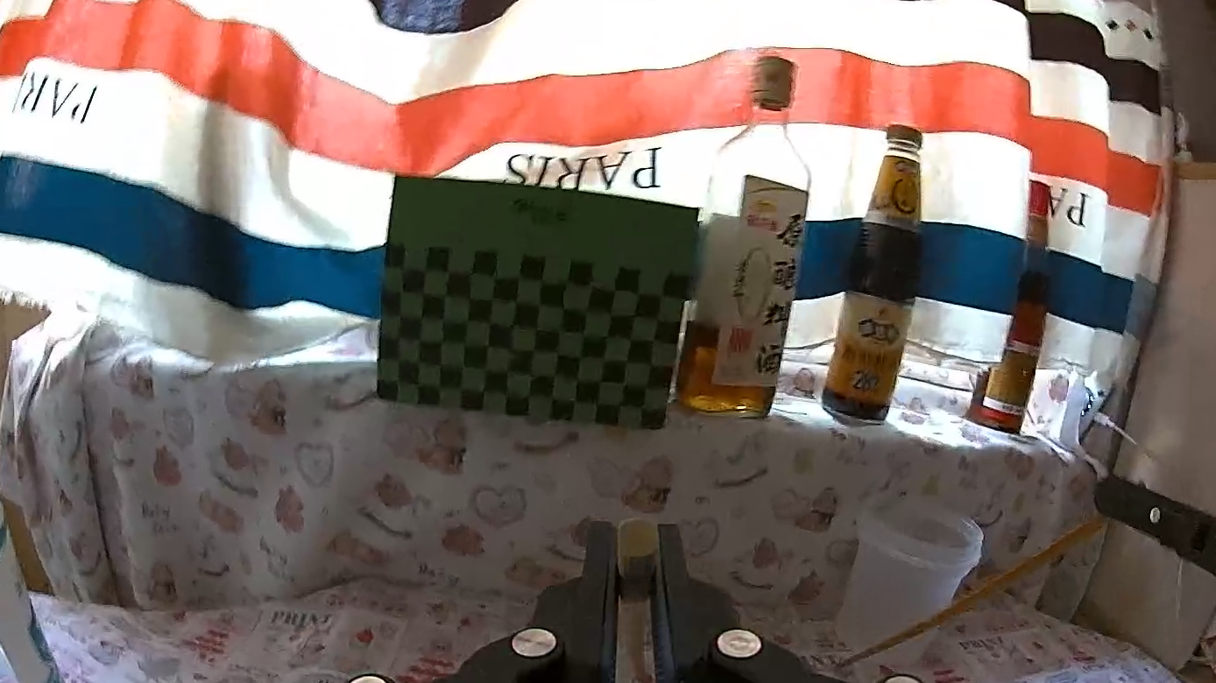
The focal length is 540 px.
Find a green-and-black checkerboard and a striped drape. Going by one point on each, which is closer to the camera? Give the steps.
Green-and-black checkerboard: at (533, 302), depth ≈ 29.0 cm
Striped drape: at (261, 17), depth ≈ 23.3 cm
Depths: 23.3 < 29.0
Answer: striped drape
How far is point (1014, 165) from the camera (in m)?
0.317
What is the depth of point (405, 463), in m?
0.323
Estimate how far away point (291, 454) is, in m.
0.318
